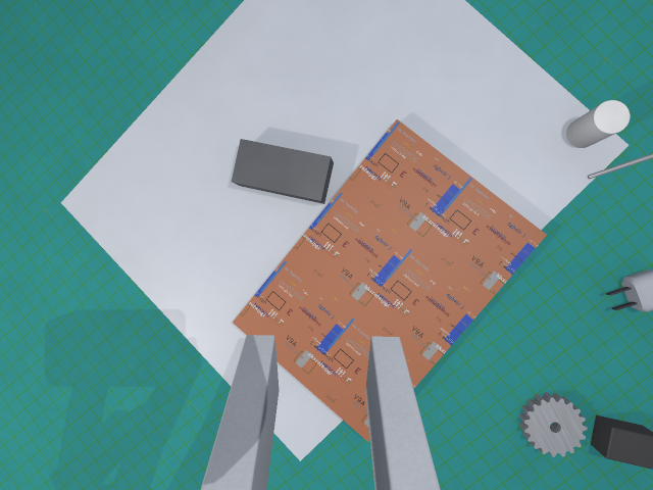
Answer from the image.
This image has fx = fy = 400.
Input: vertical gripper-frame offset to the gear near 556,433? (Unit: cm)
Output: down by 21.6
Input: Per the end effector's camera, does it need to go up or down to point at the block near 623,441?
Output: down
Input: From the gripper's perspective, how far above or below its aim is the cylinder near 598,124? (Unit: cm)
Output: up by 0.7
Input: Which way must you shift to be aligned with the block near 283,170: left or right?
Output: left
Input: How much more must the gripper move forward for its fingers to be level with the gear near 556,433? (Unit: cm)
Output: 12.1
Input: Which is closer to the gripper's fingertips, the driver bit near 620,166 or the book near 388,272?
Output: book
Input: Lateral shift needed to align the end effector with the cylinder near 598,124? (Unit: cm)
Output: right by 20.1
